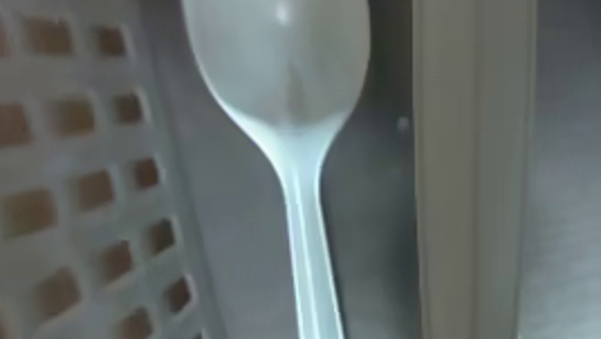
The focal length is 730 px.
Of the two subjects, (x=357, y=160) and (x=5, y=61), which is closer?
(x=5, y=61)

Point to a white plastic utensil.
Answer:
(476, 182)

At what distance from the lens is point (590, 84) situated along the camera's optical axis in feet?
0.502

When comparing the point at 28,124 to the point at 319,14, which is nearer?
the point at 28,124

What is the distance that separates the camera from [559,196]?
157 millimetres

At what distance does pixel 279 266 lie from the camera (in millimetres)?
169

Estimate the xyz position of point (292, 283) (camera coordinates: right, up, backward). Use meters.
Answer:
(-0.001, -0.026, -0.169)

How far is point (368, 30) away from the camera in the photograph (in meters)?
0.158

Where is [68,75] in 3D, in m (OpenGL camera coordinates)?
(-0.038, 0.015, -0.136)

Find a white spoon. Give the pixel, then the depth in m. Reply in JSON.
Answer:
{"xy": [274, 28], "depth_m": 0.159}

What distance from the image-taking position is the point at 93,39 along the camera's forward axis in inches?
5.77

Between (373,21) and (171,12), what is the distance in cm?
4.2

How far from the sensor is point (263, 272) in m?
0.170

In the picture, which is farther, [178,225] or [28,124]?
[178,225]

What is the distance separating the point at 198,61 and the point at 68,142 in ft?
0.124

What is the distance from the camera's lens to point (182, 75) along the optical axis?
0.546 ft

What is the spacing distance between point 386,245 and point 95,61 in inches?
2.72

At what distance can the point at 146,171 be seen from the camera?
0.508 ft
